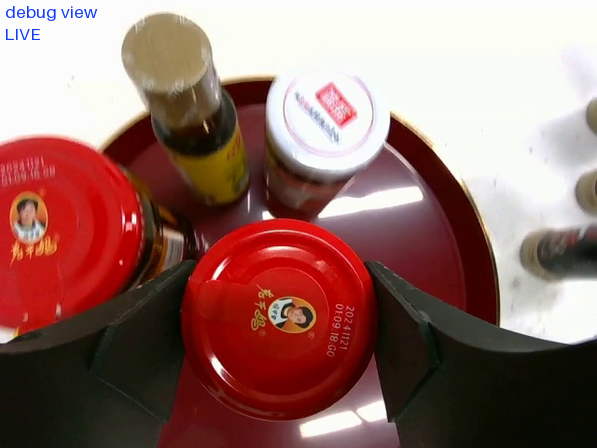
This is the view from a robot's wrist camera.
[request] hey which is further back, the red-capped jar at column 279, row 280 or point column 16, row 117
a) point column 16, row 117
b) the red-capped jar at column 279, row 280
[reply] a)
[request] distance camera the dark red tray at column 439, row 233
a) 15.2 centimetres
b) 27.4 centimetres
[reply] b)
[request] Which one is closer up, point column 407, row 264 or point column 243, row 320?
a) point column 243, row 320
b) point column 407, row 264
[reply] a)
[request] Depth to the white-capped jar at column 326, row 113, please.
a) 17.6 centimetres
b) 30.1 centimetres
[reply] a)
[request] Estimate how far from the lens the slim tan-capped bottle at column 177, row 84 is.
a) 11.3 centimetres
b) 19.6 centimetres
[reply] a)
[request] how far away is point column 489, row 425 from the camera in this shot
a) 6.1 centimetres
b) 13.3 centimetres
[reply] a)
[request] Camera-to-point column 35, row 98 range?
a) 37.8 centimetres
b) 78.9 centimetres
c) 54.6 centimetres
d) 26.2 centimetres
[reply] d)
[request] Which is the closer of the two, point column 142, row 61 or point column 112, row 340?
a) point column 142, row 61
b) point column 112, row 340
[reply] b)
